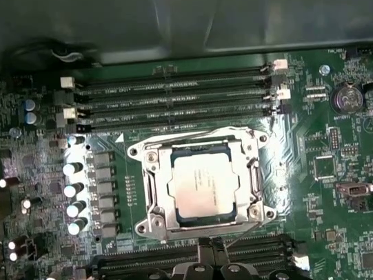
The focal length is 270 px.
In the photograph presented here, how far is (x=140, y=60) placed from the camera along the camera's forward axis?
19.7cm

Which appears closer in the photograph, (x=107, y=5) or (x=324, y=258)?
(x=107, y=5)

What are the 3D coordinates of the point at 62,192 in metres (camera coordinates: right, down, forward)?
(-0.088, 0.037, 0.195)

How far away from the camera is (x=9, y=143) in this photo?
0.637 feet

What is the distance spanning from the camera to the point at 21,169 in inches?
7.66

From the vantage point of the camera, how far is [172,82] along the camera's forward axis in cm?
19.5

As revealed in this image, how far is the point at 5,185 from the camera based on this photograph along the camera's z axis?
0.600 feet

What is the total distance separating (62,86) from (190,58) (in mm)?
89

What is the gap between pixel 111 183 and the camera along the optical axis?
0.19m

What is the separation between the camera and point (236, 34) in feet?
0.55

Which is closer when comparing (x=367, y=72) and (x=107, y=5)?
(x=107, y=5)

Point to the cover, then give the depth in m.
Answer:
(199,141), 0.193 m

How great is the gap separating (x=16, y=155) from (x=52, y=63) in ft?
0.23

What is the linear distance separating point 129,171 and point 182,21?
4.25 inches

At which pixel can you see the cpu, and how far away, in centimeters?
[203,186], 19.1 centimeters

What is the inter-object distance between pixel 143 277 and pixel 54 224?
0.414 feet

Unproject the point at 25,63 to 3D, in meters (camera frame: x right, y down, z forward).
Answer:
(-0.103, -0.050, 0.176)

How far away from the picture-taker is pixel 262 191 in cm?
19.6
